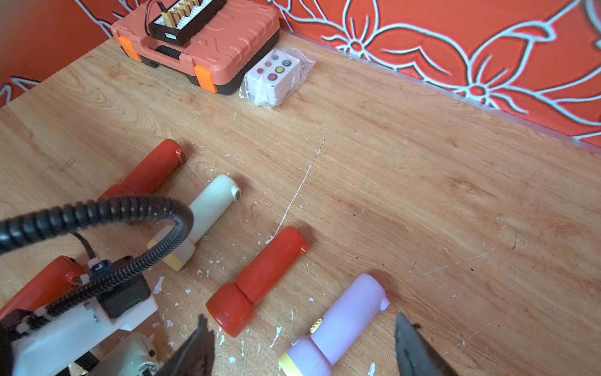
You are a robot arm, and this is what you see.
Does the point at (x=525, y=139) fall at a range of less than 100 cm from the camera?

Yes.

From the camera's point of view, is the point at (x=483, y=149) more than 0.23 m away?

Yes.

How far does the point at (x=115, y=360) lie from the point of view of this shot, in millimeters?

Around 240 mm.

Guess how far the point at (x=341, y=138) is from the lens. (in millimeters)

Around 410 mm.

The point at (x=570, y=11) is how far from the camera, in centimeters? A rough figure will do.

Around 33 cm.

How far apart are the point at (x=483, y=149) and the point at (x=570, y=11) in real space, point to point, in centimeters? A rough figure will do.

Around 18 cm.

